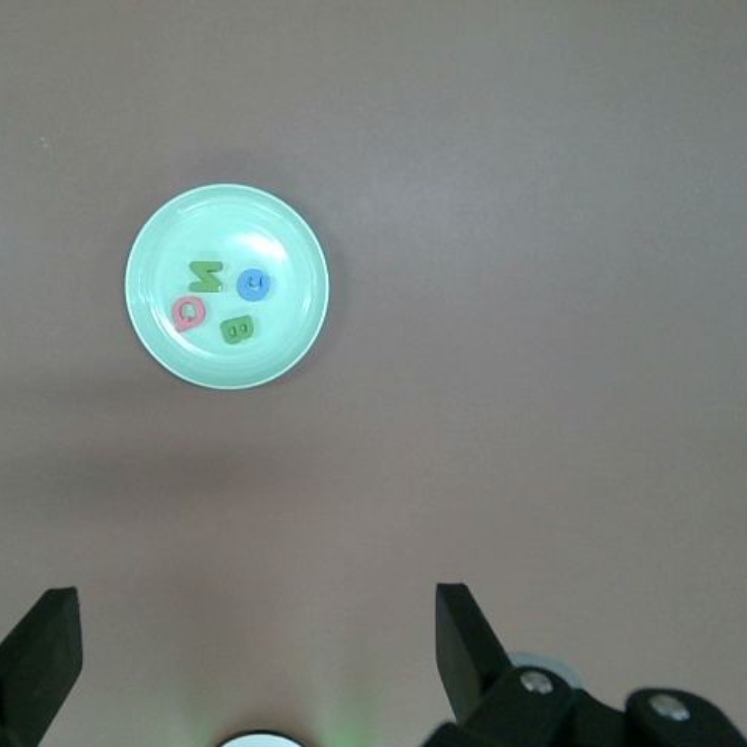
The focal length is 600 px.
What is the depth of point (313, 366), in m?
0.623
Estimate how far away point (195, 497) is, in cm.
64.5
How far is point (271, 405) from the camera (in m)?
0.630
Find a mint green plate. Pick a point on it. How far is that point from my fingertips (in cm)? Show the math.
Where the fingertips would meet: pixel (258, 595), depth ≈ 16.4 cm
Mint green plate: pixel (226, 279), depth ≈ 60.7 cm
Ahead = object depth - fingertip depth = 60.7 - 16.4 = 44.3 cm
Right of the fingertips ≈ -6.1 cm
Down from the fingertips ≈ -15.7 cm
Distance = sqrt(ahead^2 + right^2 + down^2) = sqrt(44.3^2 + (-6.1)^2 + (-15.7)^2) = 47.4 cm
